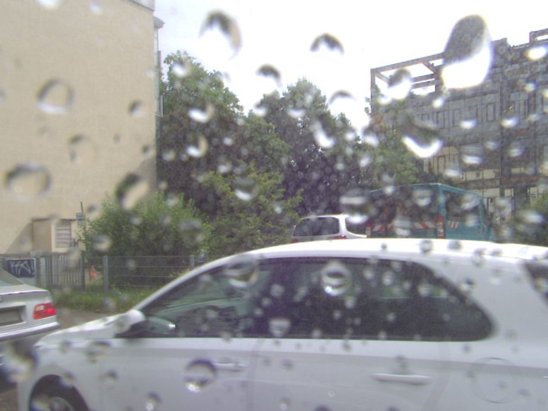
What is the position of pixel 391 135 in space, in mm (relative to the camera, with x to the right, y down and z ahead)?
(2407, -1354, 10517)

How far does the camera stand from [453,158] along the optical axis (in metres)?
44.7

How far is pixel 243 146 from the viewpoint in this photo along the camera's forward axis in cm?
3397

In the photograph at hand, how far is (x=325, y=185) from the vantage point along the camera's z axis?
4089 centimetres

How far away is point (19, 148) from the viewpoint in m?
24.4

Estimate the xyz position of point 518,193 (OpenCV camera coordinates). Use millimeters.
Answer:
(20040, -883, 41570)

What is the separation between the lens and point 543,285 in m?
2.07

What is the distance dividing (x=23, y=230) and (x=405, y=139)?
19.8 metres

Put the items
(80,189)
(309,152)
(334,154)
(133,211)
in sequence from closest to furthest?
(133,211), (80,189), (334,154), (309,152)

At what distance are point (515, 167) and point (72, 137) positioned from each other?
112 feet

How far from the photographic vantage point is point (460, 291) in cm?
219

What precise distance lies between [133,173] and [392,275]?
28788 mm

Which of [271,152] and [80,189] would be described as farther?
[271,152]

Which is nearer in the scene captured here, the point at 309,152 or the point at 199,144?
the point at 199,144

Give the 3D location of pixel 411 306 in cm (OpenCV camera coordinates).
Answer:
(62, 44, 226)

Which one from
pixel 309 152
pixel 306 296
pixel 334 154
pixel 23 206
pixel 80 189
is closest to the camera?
pixel 306 296

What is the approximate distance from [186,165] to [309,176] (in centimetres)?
1381

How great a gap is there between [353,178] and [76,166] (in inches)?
829

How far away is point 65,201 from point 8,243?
3586 millimetres

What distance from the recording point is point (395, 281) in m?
2.34

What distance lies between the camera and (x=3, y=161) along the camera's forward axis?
77.8 ft

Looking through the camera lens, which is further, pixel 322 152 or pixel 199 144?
pixel 322 152

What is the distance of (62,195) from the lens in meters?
26.0
